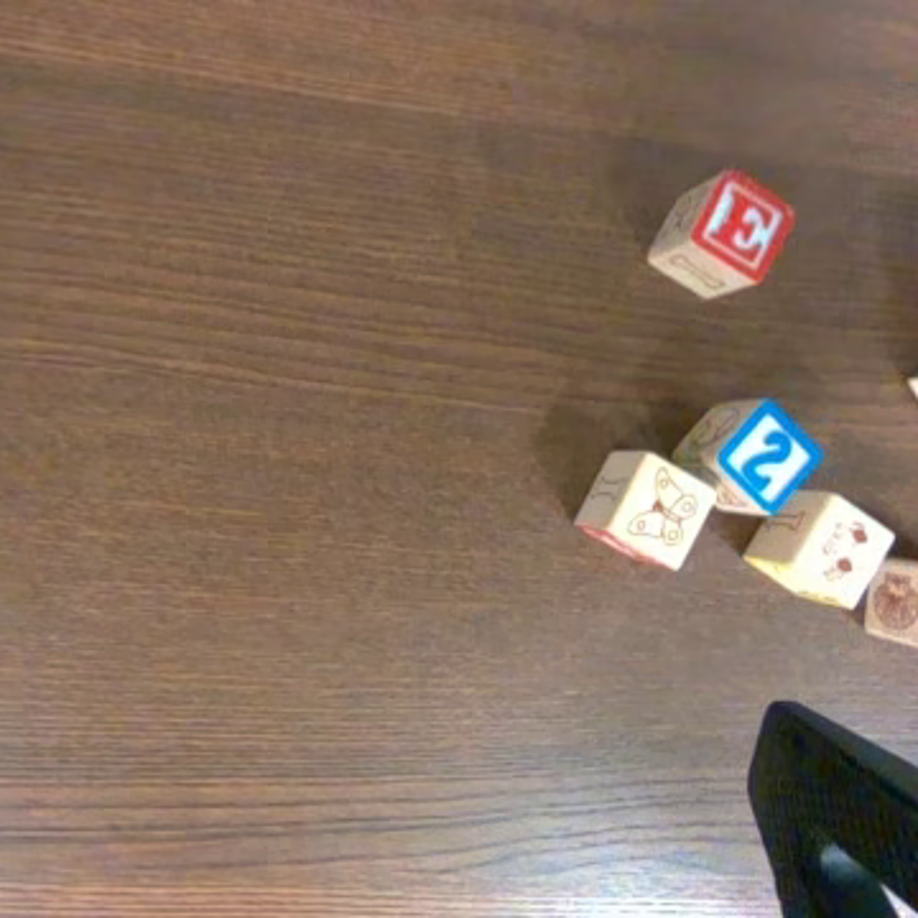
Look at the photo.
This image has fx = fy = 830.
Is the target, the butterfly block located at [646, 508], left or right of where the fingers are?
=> right
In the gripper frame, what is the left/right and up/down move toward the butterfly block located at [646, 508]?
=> right by 98 mm, down by 64 mm
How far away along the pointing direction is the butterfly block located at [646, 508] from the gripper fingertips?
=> 171 mm
